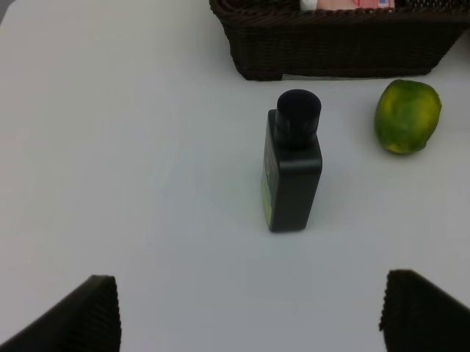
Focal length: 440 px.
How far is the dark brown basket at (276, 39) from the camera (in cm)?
47.1
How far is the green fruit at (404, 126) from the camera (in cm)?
44.0
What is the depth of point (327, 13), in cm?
44.1
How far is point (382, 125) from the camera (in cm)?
45.1
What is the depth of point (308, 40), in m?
0.473
